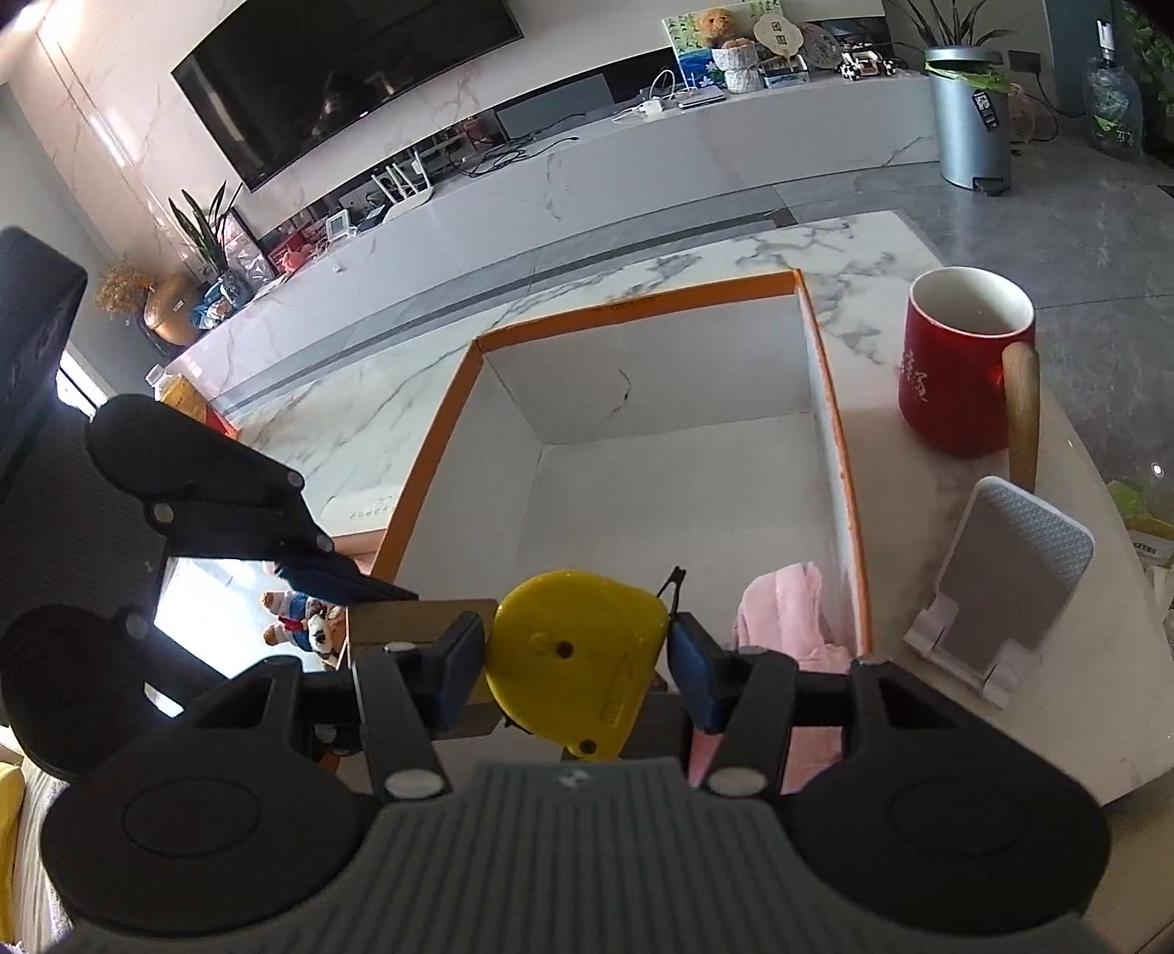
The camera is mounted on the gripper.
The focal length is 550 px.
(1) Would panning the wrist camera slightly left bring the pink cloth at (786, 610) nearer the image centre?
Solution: No.
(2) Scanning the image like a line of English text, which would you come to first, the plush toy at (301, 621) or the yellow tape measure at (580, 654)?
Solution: The plush toy.
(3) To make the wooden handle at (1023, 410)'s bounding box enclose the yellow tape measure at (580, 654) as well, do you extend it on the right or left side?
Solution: Left.
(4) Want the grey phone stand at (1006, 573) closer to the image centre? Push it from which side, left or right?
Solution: Right.
